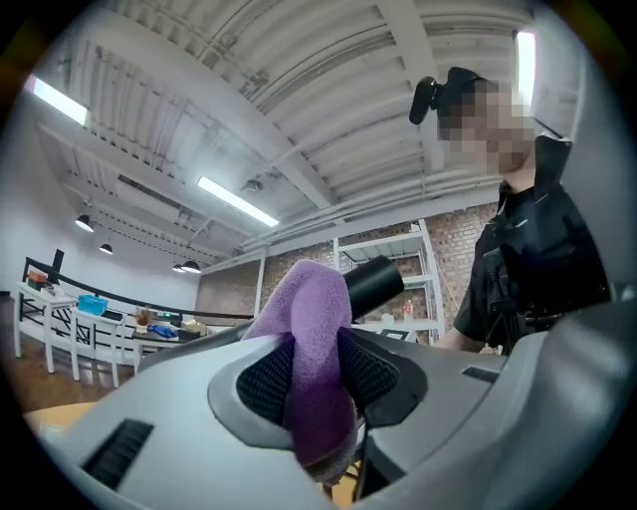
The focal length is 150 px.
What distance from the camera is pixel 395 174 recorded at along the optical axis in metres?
1.872

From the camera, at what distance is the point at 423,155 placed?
1514mm

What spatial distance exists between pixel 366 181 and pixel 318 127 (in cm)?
104.4

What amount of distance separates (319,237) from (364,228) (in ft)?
2.656

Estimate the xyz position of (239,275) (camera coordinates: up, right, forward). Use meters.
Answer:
(-0.601, -2.060, 3.774)

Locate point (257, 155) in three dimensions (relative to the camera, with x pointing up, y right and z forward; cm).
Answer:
(123.9, -74.7, 165.3)

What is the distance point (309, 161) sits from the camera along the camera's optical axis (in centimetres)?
177.6

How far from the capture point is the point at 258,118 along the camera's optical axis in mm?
1103

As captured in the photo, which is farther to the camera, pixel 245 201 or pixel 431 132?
pixel 245 201

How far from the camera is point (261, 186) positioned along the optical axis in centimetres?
152.9

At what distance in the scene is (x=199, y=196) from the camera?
2.112 meters

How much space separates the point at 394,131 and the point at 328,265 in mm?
2037

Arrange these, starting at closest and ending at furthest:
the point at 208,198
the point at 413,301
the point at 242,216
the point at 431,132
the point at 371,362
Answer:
1. the point at 371,362
2. the point at 431,132
3. the point at 413,301
4. the point at 208,198
5. the point at 242,216

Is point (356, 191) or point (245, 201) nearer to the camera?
point (245, 201)

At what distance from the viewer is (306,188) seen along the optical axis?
5.809ft

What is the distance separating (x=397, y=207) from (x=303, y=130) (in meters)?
1.638

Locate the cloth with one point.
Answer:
[311,328]

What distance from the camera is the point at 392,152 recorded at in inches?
61.79
